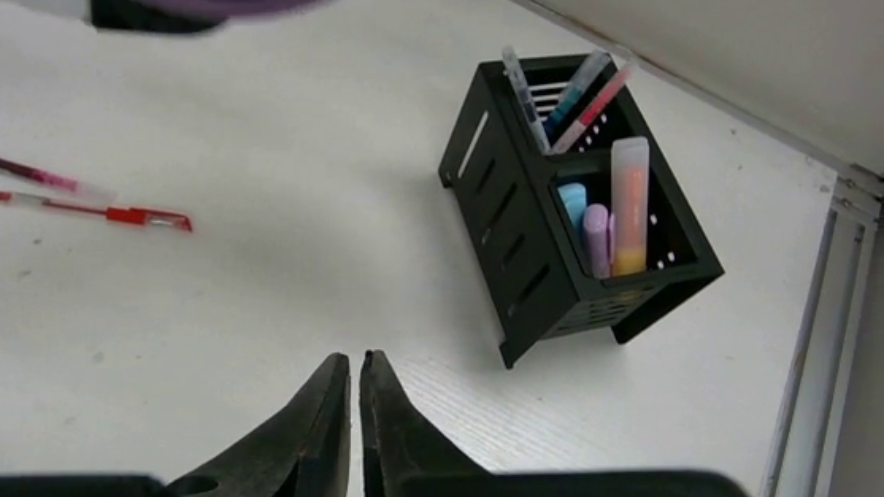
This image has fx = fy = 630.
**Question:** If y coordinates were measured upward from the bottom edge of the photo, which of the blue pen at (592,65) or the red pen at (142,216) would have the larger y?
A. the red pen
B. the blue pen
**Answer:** B. the blue pen

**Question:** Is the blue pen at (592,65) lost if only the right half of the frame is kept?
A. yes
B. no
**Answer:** B. no

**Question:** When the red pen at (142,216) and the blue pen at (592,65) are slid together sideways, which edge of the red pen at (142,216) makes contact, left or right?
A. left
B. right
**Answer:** B. right

